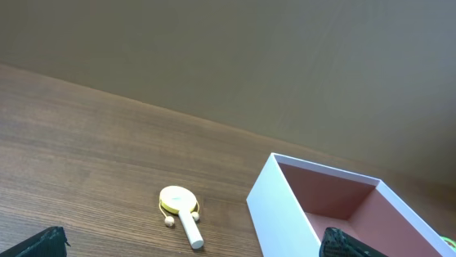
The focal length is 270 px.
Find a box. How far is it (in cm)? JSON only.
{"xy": [307, 197], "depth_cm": 40.5}
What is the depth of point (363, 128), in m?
0.639
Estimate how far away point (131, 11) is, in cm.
50.2
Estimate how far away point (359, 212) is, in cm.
42.1
